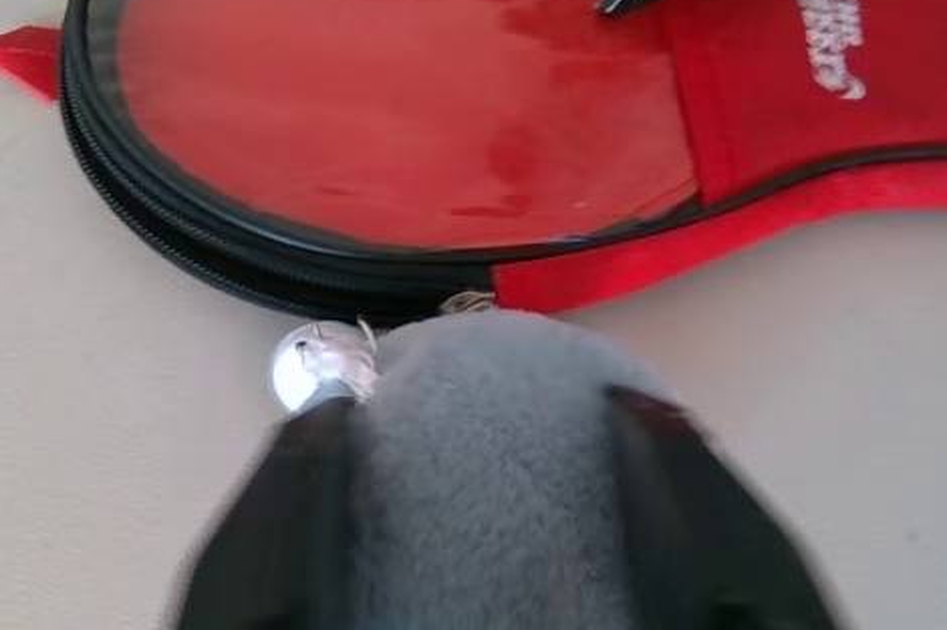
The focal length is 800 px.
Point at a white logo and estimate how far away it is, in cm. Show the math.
Pixel: (829, 7)
Edges: (809, 45), (862, 32)
Size in the image = sqrt((862 - 809)**2 + (45 - 32)**2) = 55 px
True size ~ 1.5 cm
Depth = focal length * true size / size in the image = 800 * 1.5 / 55 = 21.8 cm
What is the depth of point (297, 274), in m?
0.183
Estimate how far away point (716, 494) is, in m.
0.095
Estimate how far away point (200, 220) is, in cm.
18.3
